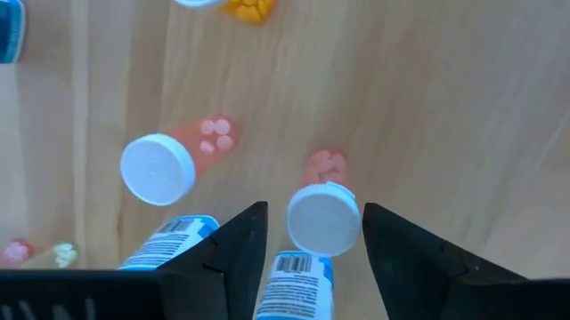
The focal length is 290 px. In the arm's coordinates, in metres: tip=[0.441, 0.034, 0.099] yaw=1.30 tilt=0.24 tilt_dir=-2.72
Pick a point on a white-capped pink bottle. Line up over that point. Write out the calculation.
White-capped pink bottle: pixel (322, 218)
Spot straight below the gripper: (314, 213)
Offset right in the picture ~ 0.004 m
Offset up in the picture ~ 0.000 m
Picture right, in the arm's axes = (cos(yaw), sin(yaw)) = (cos(1.30), sin(1.30)) = (0.267, 0.964)
Picture up, in the arm's axes = (-sin(yaw), cos(yaw)) = (-0.964, 0.267)
Move = offset right * picture right + offset up * picture up = 0.004 * (0.267, 0.964) + 0.000 * (-0.964, 0.267) = (0.001, 0.004) m
Goal = tip + move = (0.441, 0.034) + (0.001, 0.004) = (0.442, 0.038) m
Distance to move = sqrt(0.001**2 + 0.004**2) = 0.004 m
Lined up before moving (within 0.02 m)? 0.004 < 0.02, so yes
